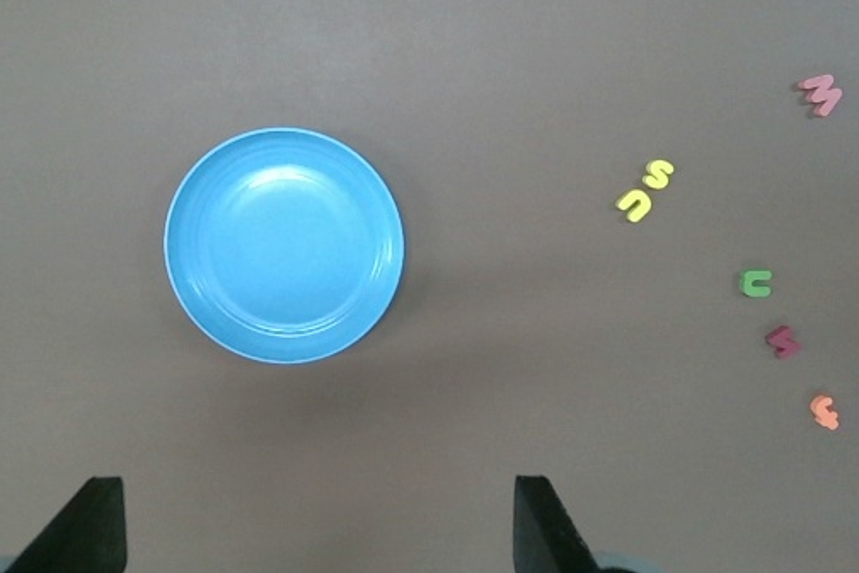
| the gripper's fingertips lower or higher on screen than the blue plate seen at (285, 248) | Lower. |
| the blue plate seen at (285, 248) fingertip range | 40.6 cm. |
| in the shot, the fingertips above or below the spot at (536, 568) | Above. |
